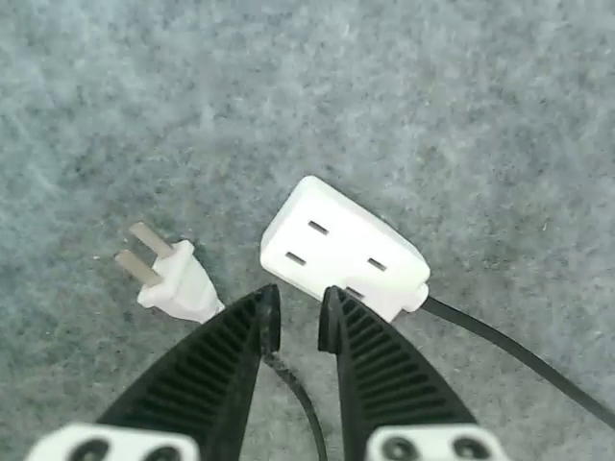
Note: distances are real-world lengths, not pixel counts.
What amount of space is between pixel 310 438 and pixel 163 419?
118 millimetres

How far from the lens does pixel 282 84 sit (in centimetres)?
12.9

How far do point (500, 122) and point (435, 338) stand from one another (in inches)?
3.21

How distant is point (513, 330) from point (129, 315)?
143 mm

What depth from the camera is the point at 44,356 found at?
0.526 feet

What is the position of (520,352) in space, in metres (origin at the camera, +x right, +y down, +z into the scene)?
(0.079, 0.048, 0.170)

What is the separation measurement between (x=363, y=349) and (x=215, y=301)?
0.068 metres

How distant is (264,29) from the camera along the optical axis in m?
0.124

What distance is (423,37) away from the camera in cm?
12.6

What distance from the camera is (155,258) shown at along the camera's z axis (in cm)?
14.8

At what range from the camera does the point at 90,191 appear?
13.9cm

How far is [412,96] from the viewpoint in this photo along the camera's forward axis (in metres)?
0.132

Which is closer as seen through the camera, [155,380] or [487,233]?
[155,380]

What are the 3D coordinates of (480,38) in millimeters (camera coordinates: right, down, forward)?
(48, -56, 127)

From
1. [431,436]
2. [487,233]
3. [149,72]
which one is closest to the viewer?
[431,436]

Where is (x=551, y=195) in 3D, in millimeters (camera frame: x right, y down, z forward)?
(79, -12, 146)

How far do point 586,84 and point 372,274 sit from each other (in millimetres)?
88

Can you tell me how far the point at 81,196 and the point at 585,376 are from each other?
20.1cm

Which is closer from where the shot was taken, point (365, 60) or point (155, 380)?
point (155, 380)

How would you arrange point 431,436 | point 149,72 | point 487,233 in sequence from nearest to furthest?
point 431,436
point 149,72
point 487,233

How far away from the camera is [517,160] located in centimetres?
14.1

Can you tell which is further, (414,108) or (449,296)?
(449,296)

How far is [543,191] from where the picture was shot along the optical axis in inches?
5.74
